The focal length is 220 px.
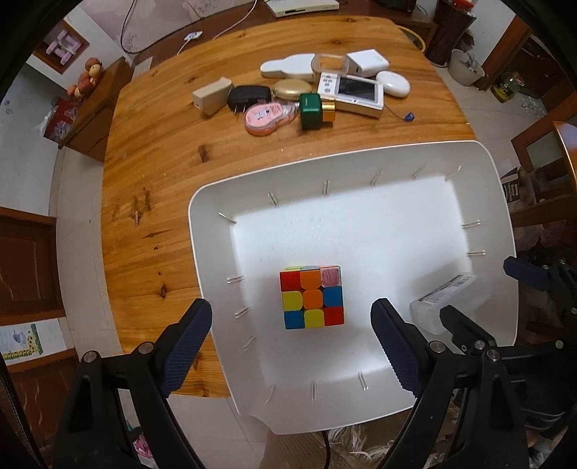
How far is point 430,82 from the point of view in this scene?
9.56 inches

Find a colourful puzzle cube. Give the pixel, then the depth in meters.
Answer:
(312, 298), 0.186 meters

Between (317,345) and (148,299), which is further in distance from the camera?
(148,299)

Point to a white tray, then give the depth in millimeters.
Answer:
(202,224), 187 millimeters

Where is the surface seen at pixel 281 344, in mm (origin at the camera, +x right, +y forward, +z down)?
(-10, 236, 118)

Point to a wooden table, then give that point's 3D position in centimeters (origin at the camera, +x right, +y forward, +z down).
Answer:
(152,188), at (-20.0, 27.2, -7.8)

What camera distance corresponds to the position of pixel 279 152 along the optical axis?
0.26 metres

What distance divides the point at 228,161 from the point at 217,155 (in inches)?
0.79

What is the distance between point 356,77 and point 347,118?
66 millimetres

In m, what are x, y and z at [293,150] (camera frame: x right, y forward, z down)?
(0.004, 0.254, -0.111)

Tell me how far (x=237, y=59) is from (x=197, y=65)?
84mm

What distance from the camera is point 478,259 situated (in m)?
0.20

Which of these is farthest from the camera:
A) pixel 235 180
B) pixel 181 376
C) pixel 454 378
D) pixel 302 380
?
pixel 302 380

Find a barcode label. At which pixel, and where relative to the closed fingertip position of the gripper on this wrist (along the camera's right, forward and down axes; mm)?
(448, 288), offset (172, 62, 16)

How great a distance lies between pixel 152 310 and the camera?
10.18 inches

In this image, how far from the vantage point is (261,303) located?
0.794 feet

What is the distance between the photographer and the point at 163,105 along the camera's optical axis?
0.29 m

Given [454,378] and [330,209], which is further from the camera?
[330,209]

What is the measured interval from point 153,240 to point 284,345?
22.1cm

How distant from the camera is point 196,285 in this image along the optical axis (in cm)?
25.4

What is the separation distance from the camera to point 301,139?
0.834 ft
